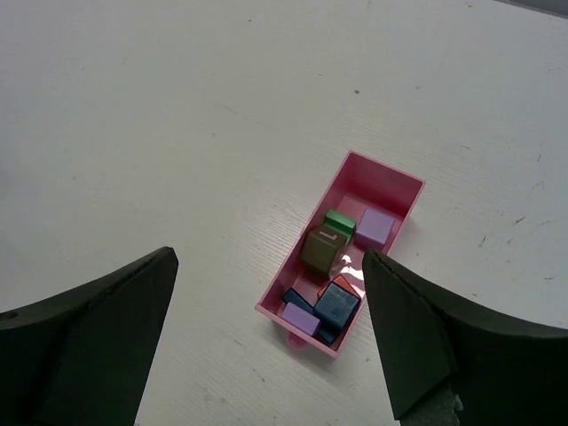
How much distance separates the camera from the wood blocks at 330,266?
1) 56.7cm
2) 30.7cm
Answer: 2
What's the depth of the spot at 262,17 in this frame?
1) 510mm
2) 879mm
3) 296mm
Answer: 1
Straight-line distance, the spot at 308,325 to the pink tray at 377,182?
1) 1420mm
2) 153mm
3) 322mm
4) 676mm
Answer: 2
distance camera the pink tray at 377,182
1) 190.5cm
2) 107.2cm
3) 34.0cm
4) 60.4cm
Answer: 3
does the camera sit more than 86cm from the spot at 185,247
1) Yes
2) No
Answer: 2
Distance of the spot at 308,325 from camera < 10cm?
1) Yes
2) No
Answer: 2
